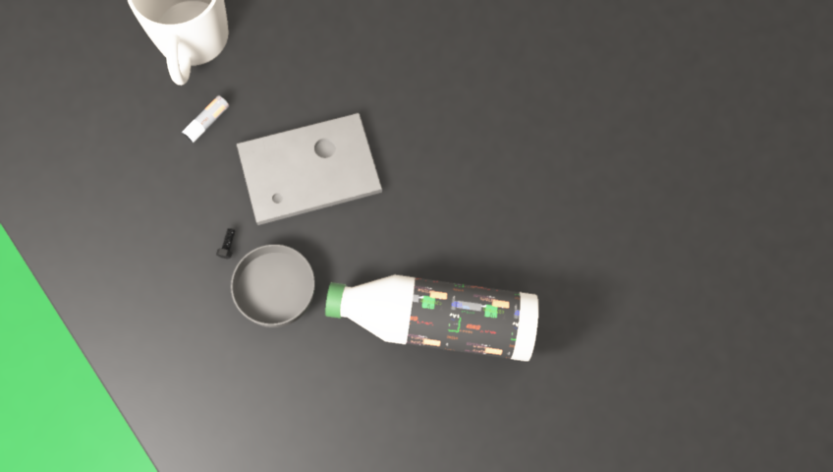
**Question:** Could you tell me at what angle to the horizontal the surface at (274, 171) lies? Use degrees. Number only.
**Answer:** 0

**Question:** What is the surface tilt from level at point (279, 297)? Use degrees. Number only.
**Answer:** 0

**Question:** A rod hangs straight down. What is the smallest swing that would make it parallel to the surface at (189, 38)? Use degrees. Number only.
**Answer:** 3

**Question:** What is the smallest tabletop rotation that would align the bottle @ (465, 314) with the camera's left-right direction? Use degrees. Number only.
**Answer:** 8

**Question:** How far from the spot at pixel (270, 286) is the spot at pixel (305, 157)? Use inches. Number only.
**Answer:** 5

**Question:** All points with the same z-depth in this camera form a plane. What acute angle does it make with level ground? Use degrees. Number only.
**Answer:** 17

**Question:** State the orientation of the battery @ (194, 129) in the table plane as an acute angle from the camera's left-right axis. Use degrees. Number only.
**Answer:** 51

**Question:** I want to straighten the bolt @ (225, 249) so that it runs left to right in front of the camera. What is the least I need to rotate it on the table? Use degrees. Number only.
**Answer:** 78

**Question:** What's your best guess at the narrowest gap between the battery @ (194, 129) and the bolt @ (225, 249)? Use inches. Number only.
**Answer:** 4

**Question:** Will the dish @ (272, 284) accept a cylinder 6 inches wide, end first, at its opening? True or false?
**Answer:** false

